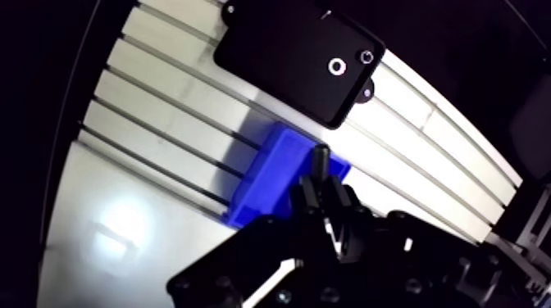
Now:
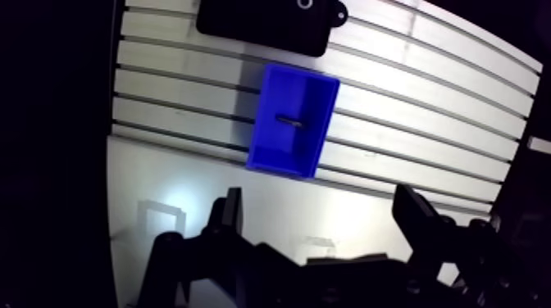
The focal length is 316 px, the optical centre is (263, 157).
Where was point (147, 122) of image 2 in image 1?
[121, 140]
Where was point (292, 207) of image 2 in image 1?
hidden
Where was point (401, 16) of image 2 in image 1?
[420, 109]
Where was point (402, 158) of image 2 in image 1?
hidden
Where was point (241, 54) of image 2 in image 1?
[250, 100]
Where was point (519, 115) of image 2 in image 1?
[487, 222]
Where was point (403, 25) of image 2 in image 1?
[420, 118]
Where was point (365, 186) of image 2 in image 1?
hidden
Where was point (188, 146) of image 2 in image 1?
[161, 180]
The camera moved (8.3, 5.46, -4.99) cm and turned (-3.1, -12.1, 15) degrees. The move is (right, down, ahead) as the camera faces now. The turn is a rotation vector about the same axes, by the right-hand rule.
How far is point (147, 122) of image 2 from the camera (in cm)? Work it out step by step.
Match in image 1: (121, 140)
Lens distortion: too large to triangulate
Estimated depth: about 51.5 cm
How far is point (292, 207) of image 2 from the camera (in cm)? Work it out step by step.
Match in image 1: hidden, so can't triangulate
Estimated depth: about 55.2 cm
